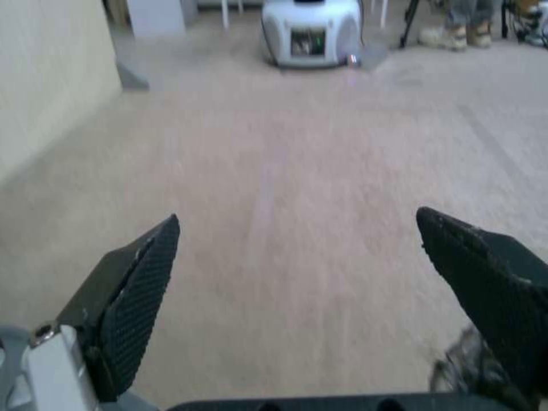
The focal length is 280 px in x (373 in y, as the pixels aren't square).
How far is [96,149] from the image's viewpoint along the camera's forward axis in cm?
84.6

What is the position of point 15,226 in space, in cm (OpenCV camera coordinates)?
(-58.4, 3.5, 62.9)

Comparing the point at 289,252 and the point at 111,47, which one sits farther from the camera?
the point at 111,47

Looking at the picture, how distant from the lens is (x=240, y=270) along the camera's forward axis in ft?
1.79

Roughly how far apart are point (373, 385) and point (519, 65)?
60.55 inches

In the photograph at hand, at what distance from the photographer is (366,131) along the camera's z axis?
0.92m

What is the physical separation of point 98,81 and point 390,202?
3.399 feet

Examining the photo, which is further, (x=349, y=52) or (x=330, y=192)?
(x=349, y=52)

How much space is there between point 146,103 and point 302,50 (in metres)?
0.70

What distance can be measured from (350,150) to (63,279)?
0.74 metres

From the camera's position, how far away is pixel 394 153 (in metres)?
0.83

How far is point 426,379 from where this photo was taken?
41.8cm

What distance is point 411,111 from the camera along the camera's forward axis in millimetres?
1018

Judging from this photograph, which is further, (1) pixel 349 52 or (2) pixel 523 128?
(1) pixel 349 52

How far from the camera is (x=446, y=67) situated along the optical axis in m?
1.32

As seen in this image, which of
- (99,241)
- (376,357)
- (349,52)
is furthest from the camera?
(349,52)

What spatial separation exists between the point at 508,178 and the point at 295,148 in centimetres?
58.0

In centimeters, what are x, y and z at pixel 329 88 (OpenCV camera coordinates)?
(22.5, -36.0, 115.0)

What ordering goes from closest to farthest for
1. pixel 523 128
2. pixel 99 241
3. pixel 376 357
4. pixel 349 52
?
pixel 376 357 < pixel 99 241 < pixel 523 128 < pixel 349 52

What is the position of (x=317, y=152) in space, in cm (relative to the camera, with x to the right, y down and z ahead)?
(12.7, -11.9, 83.2)

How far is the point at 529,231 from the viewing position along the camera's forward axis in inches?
24.58

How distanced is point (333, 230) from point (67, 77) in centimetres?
90.6

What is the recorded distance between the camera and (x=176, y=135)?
90.1cm
